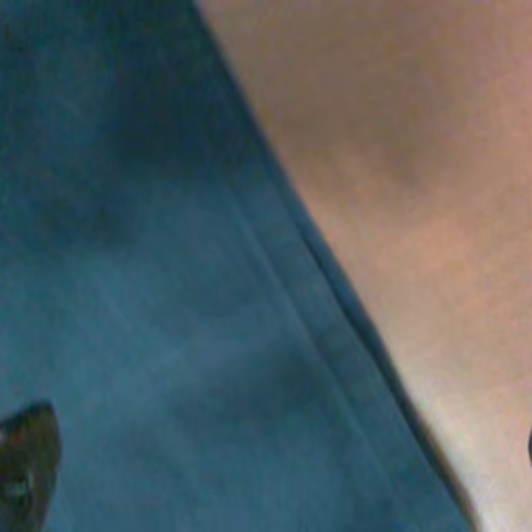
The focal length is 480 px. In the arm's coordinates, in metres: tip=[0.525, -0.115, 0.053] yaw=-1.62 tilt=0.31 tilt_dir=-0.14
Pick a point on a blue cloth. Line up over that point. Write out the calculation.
Blue cloth: at (77, 257)
Going straight down, the gripper lands at: (286, 347)
Offset right in the picture ~ -0.067 m
Offset up in the picture ~ 0.030 m
Picture right, in the arm's axes = (cos(yaw), sin(yaw)) = (cos(-1.62), sin(-1.62)) = (-0.049, -0.999)
Picture up, in the arm's axes = (-sin(yaw), cos(yaw)) = (0.999, -0.049)
Move = offset right * picture right + offset up * picture up = -0.067 * (-0.049, -0.999) + 0.030 * (0.999, -0.049) = (0.033, 0.065) m
Goal = tip + move = (0.525, -0.115) + (0.033, 0.065) = (0.558, -0.050) m
Length of the move = sqrt(0.033**2 + 0.065**2) = 0.073 m
Lined up before moving (within 0.02 m)? 0.073 >= 0.02, so no
